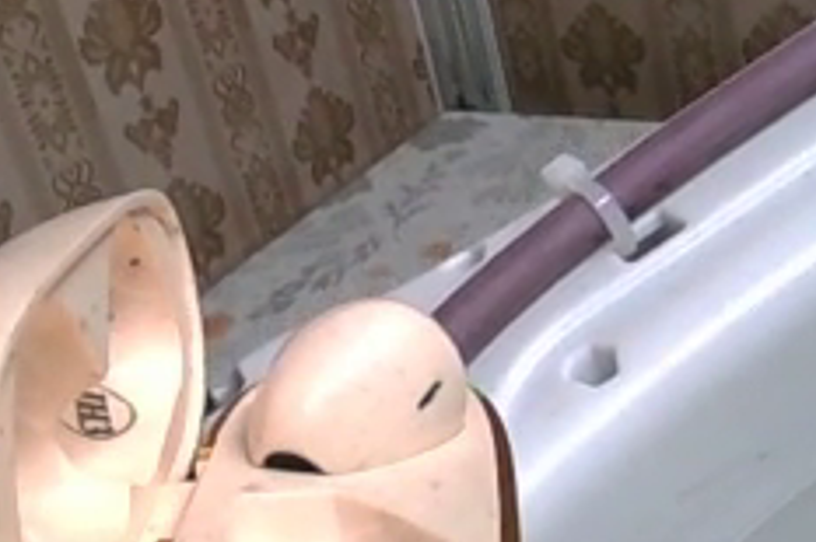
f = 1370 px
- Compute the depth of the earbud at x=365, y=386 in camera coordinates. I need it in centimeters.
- About 9.5 cm.
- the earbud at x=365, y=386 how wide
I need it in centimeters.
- I'd say 1.5 cm.
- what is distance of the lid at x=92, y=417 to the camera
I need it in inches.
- Around 3.9 in.
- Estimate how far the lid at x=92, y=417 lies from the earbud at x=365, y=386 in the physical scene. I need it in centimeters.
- My estimate is 2.0 cm.
